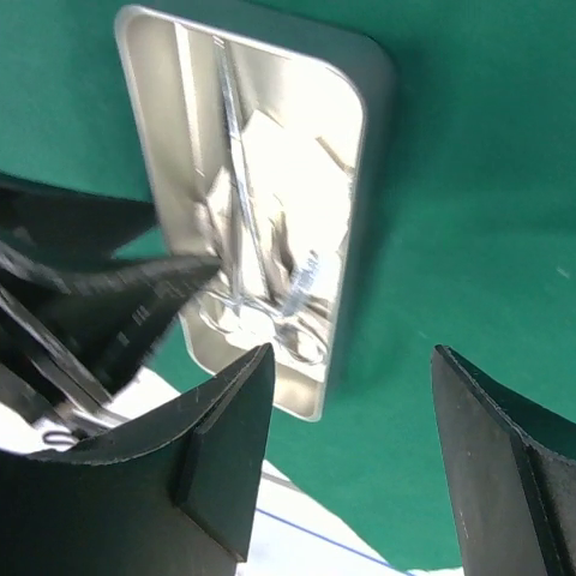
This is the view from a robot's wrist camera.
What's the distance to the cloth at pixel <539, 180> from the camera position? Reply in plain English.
About 154 millimetres from the camera.
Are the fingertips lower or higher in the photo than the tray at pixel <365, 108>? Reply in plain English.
The fingertips are lower in the photo.
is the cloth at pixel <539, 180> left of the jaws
no
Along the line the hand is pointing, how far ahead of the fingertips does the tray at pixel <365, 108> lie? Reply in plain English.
Still 44 millimetres.
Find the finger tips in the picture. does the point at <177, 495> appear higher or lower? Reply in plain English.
In the picture, the point at <177, 495> appears lower than the finger tips.
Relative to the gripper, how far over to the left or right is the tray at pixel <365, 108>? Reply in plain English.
Roughly 4 millimetres to the right.
